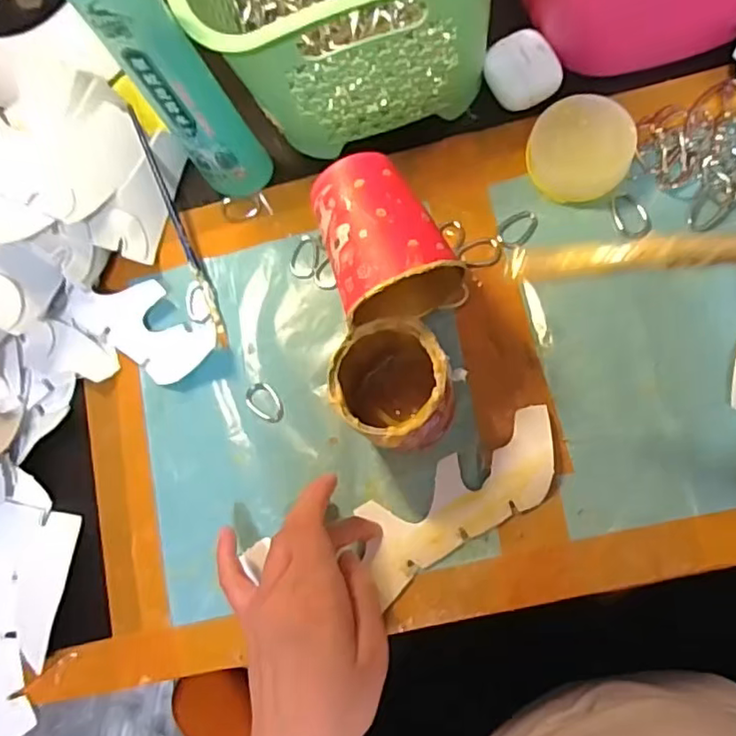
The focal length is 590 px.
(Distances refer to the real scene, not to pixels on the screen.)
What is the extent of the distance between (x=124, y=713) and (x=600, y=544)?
0.991 meters

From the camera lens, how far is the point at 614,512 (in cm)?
34.2

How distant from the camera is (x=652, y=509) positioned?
337mm

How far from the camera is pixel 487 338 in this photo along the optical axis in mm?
390

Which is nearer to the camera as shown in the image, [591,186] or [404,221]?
[404,221]

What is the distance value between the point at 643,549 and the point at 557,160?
0.838 feet

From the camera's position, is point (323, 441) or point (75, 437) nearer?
point (323, 441)

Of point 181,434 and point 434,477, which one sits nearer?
point 434,477

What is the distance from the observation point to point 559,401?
0.369 meters

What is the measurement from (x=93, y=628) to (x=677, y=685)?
16.34 inches

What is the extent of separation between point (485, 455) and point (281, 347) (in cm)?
15.9

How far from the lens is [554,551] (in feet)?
1.131

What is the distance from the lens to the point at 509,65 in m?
0.416

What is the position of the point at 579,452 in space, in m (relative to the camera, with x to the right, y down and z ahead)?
(0.134, 0.054, 0.359)

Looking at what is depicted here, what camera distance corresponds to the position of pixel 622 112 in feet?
1.259

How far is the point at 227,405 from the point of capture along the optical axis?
42.1cm

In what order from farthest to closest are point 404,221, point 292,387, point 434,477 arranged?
1. point 292,387
2. point 434,477
3. point 404,221

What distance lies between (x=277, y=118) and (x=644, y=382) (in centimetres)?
29.3

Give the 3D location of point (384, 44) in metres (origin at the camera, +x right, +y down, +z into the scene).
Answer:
(0.012, -0.177, 0.356)

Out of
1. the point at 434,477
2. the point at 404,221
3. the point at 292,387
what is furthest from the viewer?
the point at 292,387

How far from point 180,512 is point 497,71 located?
365mm

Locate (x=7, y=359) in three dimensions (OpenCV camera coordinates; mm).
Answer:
(-234, -2, 427)

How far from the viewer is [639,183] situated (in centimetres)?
39.6
